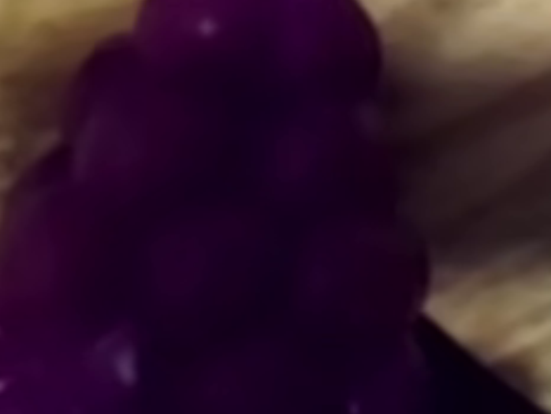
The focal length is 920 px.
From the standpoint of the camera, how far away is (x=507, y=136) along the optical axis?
0.151 meters

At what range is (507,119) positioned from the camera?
0.151m

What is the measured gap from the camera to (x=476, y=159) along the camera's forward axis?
153 millimetres

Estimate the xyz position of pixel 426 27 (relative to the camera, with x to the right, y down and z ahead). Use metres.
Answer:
(0.026, -0.029, 0.149)

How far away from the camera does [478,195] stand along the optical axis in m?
0.154

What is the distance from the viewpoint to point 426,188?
15.5cm

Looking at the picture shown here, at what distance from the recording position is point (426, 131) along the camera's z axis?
0.502ft

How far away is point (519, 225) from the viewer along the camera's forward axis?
0.154 m

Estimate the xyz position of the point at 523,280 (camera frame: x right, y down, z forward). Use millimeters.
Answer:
(44, 13, 156)

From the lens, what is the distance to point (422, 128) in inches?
6.03

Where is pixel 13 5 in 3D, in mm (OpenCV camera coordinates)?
(-47, -36, 158)

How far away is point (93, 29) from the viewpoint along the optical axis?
15.7 centimetres
